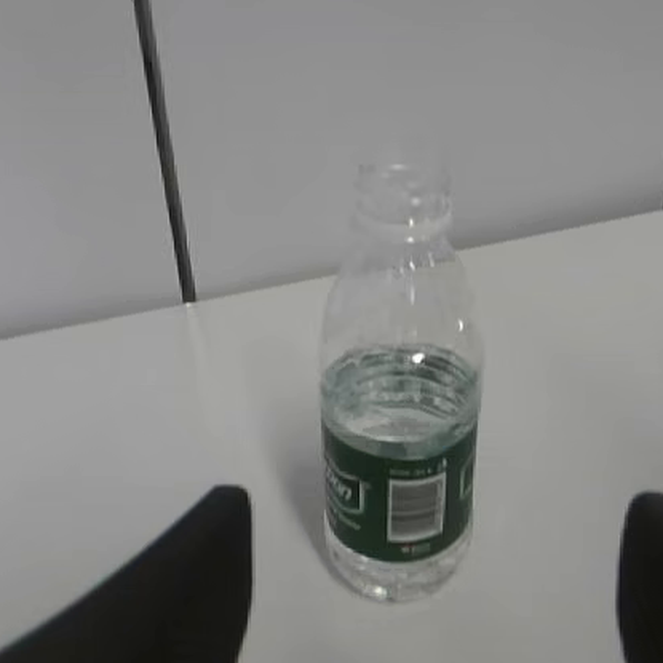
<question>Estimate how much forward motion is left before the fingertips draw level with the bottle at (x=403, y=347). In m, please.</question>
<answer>0.14 m in the pointing direction.</answer>
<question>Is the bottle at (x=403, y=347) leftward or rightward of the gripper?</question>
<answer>Left.</answer>
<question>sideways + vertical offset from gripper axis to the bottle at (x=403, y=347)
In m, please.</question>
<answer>You'd move 0.01 m left and 0.03 m down.</answer>
